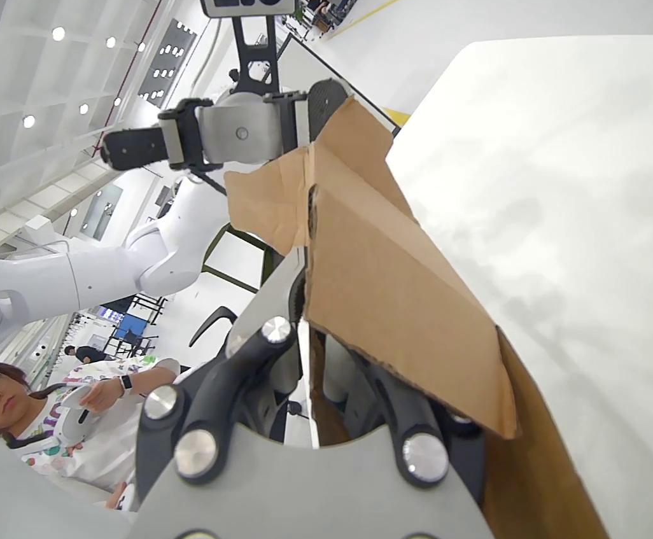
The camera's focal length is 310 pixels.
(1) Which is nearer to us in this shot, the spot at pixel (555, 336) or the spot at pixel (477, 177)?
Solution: The spot at pixel (555, 336).
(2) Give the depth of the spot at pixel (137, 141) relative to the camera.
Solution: 15.9 centimetres.
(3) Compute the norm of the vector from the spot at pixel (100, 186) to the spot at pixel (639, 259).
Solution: 702.5 centimetres.
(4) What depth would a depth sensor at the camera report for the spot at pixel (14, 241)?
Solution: 419.7 centimetres.
